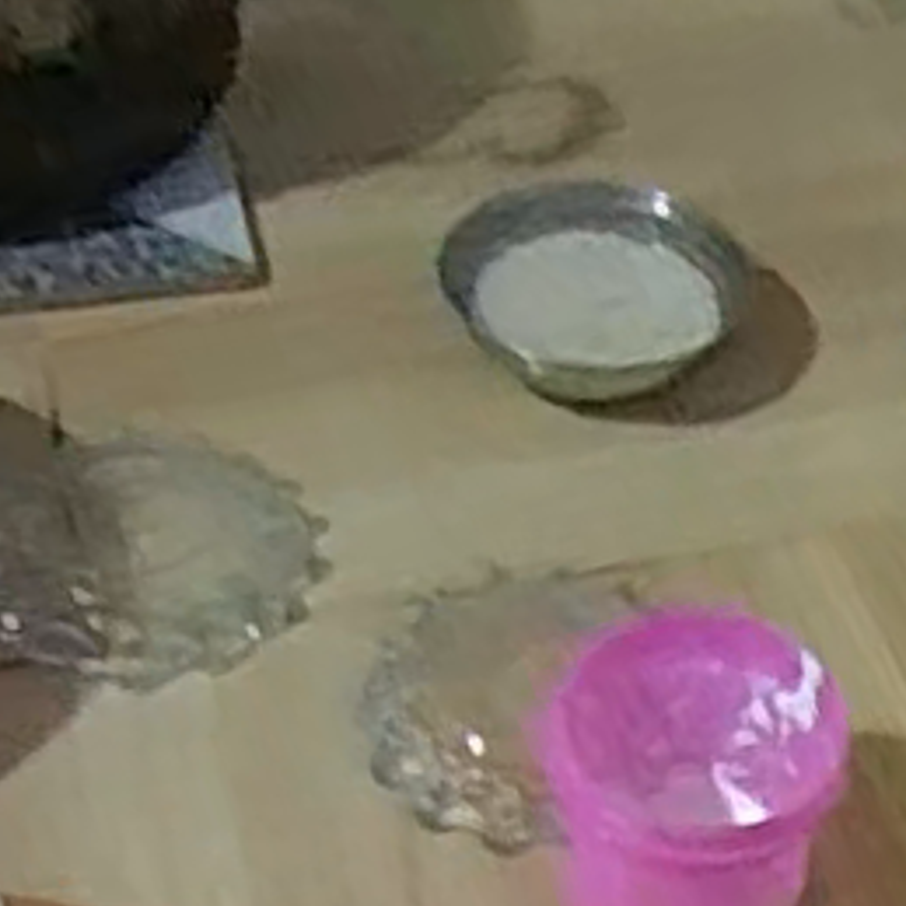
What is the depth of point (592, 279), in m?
0.924
